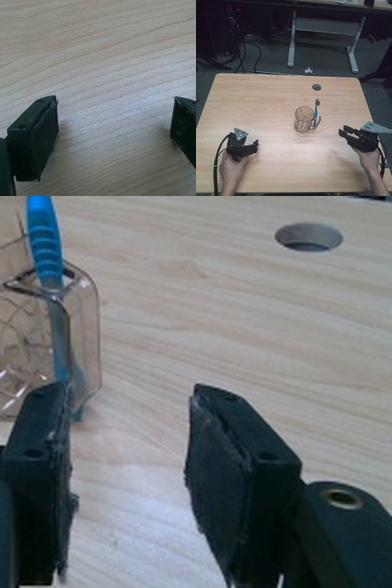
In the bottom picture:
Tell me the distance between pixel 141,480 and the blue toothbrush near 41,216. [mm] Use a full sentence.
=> A string stretched from pixel 141,480 to the blue toothbrush near 41,216 would measure 125 mm.
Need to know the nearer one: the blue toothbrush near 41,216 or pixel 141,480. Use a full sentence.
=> Of pixel 141,480 and the blue toothbrush near 41,216, the one nearer the lens is the blue toothbrush near 41,216.
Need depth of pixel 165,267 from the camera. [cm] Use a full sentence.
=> Relative to the camera, pixel 165,267 sits at a depth of 36.4 cm.
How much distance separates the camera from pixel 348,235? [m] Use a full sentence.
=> The camera is separated from pixel 348,235 by 0.403 m.
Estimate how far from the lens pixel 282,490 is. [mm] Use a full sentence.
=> From the viewpoint of this photo, pixel 282,490 is 79 mm away.
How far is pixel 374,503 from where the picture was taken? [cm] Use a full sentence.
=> The range from the camera to pixel 374,503 is 7.6 cm.
